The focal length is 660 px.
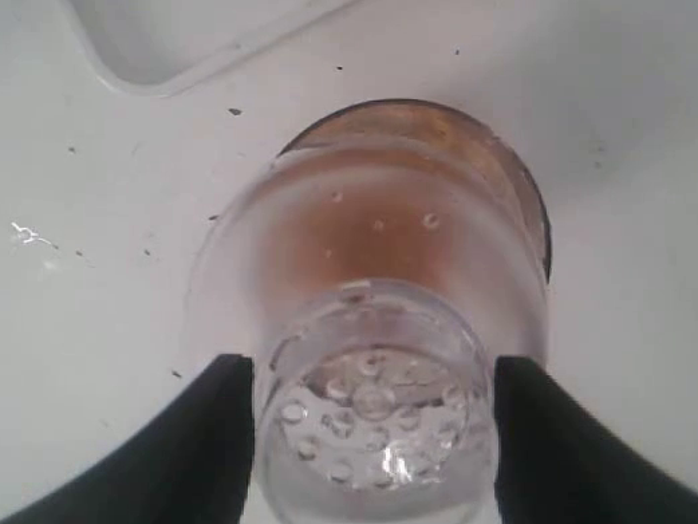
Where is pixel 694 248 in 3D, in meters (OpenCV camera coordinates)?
(0.170, -0.007, 0.324)

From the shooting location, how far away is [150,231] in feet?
1.06

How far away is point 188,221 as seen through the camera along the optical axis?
1.057ft

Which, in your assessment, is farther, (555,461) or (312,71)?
(312,71)

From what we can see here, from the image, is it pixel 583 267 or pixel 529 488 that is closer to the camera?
pixel 529 488

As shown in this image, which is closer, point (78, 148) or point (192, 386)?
point (192, 386)

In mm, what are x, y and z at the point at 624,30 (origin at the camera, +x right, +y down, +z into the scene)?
(131, -110, 307)

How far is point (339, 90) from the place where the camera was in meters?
0.31

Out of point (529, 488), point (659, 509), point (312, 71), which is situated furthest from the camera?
point (312, 71)

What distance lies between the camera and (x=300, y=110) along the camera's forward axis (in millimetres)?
314

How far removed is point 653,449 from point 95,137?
31.5 centimetres

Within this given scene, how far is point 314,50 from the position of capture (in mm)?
309

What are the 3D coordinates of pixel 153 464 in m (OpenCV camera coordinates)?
(-0.023, 0.024, 0.082)

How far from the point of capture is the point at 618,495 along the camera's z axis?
0.07 metres

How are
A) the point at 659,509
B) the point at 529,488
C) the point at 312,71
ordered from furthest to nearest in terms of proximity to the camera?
the point at 312,71, the point at 529,488, the point at 659,509

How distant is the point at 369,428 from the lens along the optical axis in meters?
0.12

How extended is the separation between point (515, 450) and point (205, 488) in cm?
4.7

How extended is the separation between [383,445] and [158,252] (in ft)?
0.76

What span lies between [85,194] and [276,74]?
109 mm

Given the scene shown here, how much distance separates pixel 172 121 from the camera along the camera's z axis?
316mm

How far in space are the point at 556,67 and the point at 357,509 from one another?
0.25 metres

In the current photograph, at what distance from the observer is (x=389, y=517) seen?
120 mm

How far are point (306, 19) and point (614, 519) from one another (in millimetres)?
274
